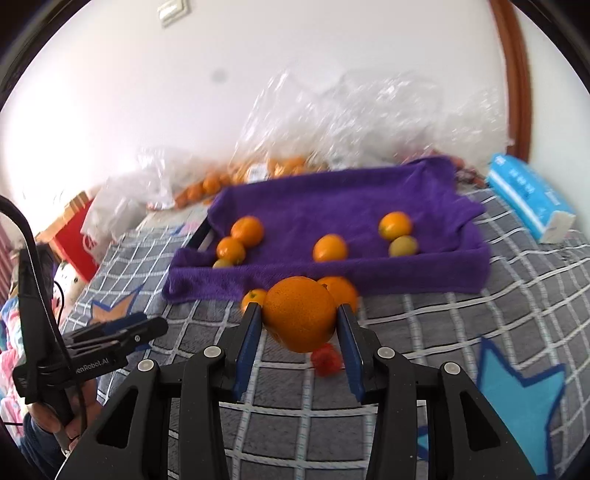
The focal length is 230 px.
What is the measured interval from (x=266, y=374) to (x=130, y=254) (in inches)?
14.31

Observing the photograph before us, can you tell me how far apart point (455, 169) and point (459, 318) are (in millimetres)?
260

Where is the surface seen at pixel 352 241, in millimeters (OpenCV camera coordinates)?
(60, -12, 251)

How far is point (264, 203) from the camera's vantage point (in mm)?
355

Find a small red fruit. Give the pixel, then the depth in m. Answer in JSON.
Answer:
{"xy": [326, 360], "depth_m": 0.143}

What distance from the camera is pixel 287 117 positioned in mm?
388

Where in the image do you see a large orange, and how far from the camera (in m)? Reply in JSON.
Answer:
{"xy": [299, 318], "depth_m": 0.101}

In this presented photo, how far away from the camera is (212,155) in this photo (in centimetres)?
50.5

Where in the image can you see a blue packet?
[531, 195]

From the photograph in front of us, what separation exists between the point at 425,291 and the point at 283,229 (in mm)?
188

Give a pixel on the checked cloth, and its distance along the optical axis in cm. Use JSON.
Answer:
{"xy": [423, 332], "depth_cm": 15.4}

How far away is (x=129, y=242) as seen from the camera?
37.7 cm

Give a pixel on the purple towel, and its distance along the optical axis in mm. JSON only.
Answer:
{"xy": [332, 206], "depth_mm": 315}

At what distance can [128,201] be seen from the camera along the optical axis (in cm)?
49.1

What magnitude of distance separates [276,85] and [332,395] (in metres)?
0.45

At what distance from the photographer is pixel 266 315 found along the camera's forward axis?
0.11 meters

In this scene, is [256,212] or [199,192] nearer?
[256,212]

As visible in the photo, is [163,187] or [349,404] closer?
[349,404]

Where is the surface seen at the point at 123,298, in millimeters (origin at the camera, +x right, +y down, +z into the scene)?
(-255, 68, 253)

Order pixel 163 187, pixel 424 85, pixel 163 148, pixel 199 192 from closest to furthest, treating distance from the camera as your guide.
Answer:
pixel 424 85
pixel 163 148
pixel 163 187
pixel 199 192

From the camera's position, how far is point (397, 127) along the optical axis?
0.978 feet

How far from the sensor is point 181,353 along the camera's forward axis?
0.18m
